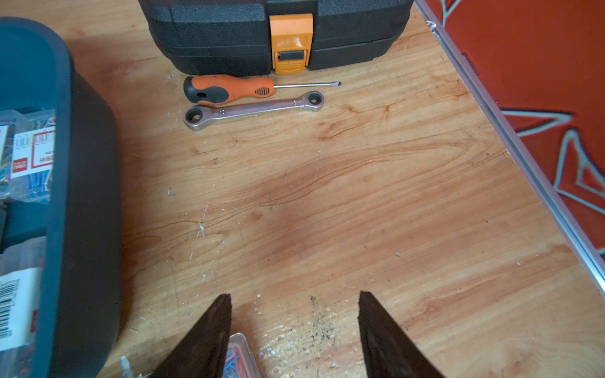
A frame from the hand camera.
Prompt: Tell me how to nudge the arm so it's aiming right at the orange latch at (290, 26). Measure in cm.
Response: Slide 1 cm to the left and 12 cm up.

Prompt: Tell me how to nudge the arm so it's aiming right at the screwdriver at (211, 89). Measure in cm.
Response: Slide 8 cm to the left and 7 cm up.

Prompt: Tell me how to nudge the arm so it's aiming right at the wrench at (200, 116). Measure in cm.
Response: Slide 10 cm to the left and 5 cm up.

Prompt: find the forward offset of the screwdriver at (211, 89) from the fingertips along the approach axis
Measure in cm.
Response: 15 cm.

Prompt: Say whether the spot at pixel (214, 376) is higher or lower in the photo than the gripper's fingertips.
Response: In the photo, the spot at pixel (214, 376) appears lower than the gripper's fingertips.

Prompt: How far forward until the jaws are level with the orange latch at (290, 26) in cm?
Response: 15 cm or so.

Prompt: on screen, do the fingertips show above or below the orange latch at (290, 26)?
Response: The fingertips appear below the orange latch at (290, 26) in the picture.

